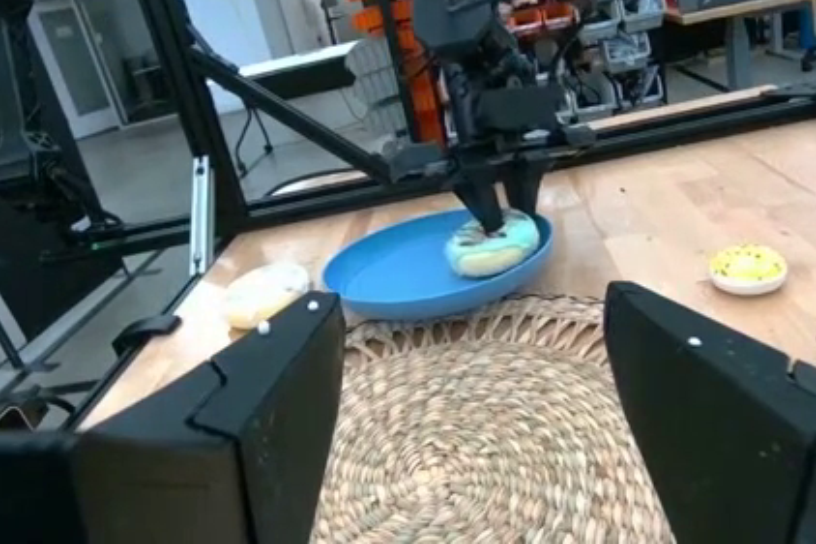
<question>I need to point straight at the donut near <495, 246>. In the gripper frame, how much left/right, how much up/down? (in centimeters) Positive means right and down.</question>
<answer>(5.0, 15.0)</answer>
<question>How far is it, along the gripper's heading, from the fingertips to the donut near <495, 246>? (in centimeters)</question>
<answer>35.2</answer>
